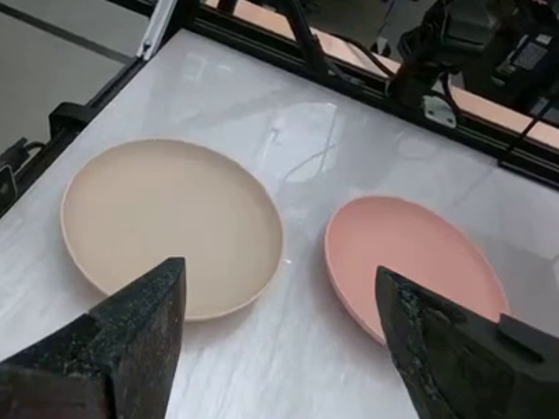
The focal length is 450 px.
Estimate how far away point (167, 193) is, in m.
0.433
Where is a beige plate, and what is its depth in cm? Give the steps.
Location: (162, 200)
Edges: (67, 191), (279, 261)
Span in the image = sqrt((279 - 67)**2 + (261 - 191)**2) = 223 px
Physical span ~ 19.1 cm
Depth = focal length * physical span / span in the image = 450 * 19.1 / 223 = 38.5 cm
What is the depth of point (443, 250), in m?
0.483
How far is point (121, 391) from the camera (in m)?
0.065
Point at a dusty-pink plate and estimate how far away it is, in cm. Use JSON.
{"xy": [387, 233], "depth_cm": 48.2}
